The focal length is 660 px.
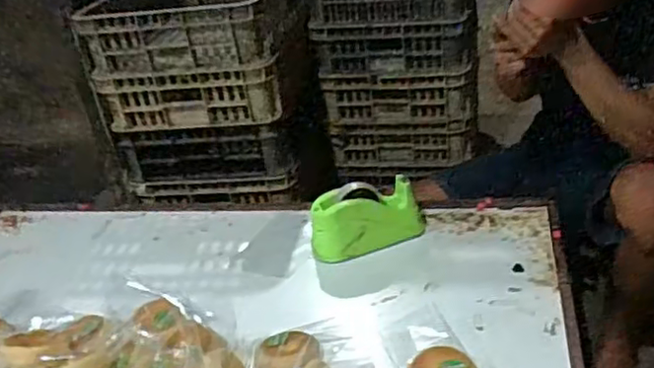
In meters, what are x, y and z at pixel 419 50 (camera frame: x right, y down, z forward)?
(0.233, -0.332, 1.653)

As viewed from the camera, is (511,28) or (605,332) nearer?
(511,28)

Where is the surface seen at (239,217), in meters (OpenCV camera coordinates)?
(-0.177, 0.069, 1.347)

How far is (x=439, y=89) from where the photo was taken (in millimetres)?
1674

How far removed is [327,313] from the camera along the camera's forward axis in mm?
1033

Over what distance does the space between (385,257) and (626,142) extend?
18.21 inches

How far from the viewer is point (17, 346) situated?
37.55 inches

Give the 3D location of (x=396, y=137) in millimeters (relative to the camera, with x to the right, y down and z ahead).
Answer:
(186, -124, 1764)

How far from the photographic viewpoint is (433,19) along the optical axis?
5.290ft

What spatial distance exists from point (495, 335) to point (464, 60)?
89.1cm

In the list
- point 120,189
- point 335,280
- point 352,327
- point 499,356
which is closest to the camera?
point 499,356

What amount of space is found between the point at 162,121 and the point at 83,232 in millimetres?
320

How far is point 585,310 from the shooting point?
1251 millimetres

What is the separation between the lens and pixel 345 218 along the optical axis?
3.702ft

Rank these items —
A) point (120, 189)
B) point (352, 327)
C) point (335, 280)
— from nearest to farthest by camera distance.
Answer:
point (352, 327) < point (335, 280) < point (120, 189)

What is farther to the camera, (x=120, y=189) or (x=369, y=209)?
(x=120, y=189)

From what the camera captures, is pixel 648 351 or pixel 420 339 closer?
pixel 420 339

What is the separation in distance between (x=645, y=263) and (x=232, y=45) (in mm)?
940

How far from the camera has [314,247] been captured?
115.8cm

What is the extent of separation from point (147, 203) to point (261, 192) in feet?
0.94

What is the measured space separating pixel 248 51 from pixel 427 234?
558 millimetres

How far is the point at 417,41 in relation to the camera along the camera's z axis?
164.7 centimetres

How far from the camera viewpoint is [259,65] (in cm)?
143.2
